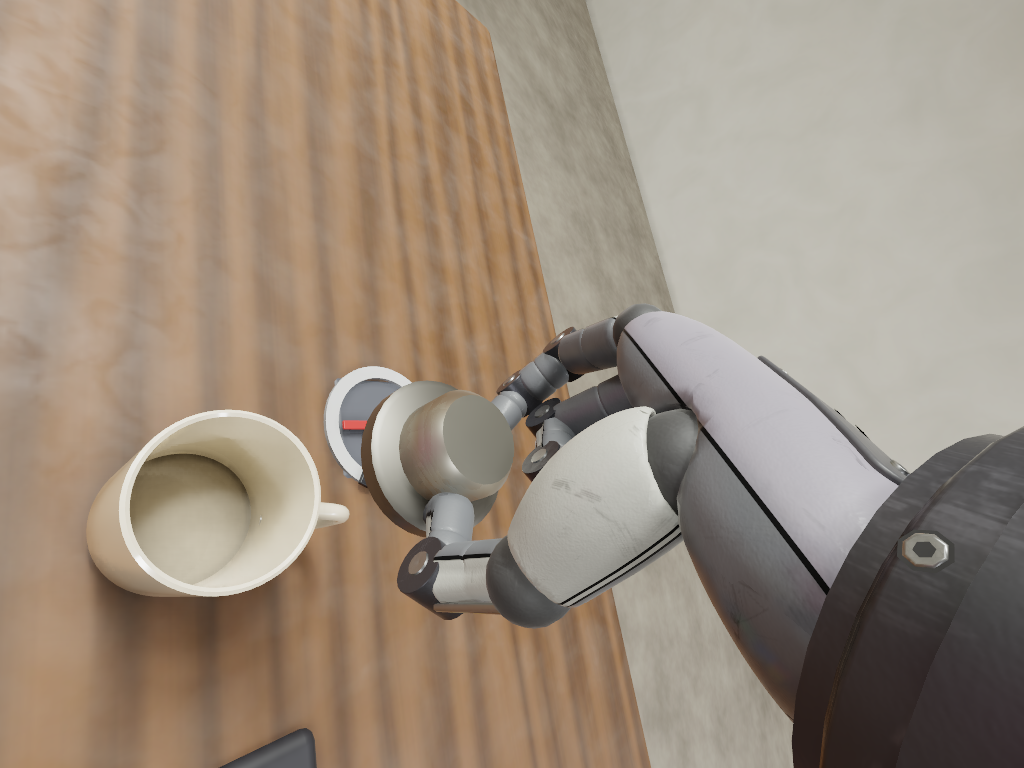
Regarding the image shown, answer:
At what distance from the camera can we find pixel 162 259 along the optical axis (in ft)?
1.21

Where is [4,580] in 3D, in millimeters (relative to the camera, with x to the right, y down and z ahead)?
(-276, 107, 262)

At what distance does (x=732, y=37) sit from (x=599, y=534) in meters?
4.49

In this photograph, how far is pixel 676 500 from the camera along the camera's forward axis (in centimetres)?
7.7

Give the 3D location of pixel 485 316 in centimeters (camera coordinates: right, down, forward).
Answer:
(-3.5, -9.0, 64.2)

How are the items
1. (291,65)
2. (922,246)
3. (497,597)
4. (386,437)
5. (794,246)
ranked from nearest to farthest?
(497,597) < (386,437) < (291,65) < (922,246) < (794,246)

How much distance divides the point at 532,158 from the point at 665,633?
2.46m

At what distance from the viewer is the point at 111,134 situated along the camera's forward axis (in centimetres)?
36.8

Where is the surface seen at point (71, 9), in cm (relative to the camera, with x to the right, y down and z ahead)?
(-34.1, -29.0, 37.4)

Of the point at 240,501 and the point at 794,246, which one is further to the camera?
the point at 794,246

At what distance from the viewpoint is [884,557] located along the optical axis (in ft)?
0.15

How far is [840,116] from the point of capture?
298.6 centimetres

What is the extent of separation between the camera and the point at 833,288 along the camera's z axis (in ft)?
9.69

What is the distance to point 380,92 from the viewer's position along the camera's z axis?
0.62 meters

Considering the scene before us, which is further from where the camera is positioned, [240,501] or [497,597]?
[240,501]

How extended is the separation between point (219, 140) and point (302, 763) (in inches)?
19.85

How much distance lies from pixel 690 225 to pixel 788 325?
1.03 meters

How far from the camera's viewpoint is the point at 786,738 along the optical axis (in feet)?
9.23

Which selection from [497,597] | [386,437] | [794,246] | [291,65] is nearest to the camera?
[497,597]

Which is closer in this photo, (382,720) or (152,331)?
(152,331)

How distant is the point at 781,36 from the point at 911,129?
111.1 cm

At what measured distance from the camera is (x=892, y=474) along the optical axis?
0.06 meters

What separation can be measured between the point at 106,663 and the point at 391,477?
0.29m
